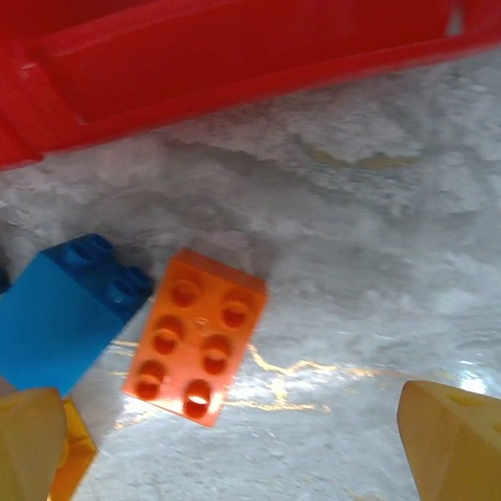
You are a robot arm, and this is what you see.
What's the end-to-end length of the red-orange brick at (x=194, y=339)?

About 4.9 centimeters.

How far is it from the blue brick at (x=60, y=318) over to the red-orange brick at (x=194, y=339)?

About 3.9 centimeters.

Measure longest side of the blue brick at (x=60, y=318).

About 5.0 centimeters.

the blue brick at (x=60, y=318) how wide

About 3.1 centimeters.

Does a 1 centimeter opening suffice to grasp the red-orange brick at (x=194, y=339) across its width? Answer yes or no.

No.

